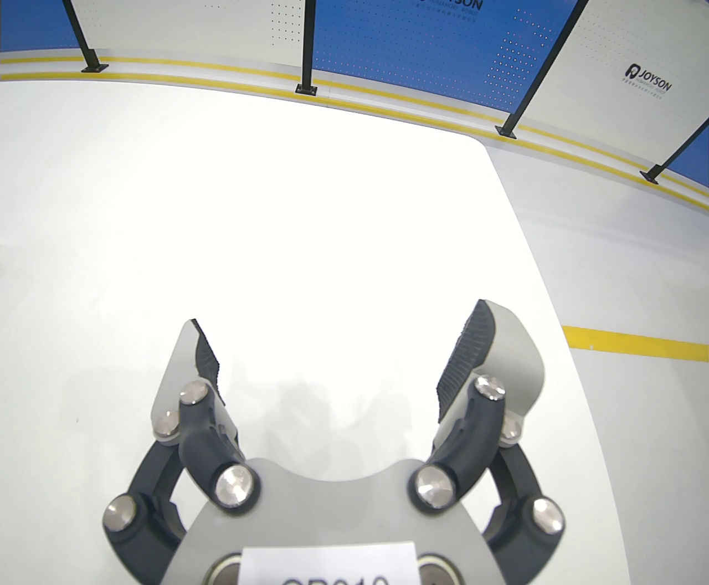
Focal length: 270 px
Camera distance of the spot at pixel <58, 380>, in mm? No need to be exact. Answer: Approximately 166 millimetres.
Which is the closer of the two, the spot at pixel <127, 99> or the spot at pixel <619, 88>? Answer: The spot at pixel <127, 99>.
Camera distance of the spot at pixel <578, 393>, in mm? No need to be exact. Answer: Approximately 211 millimetres.
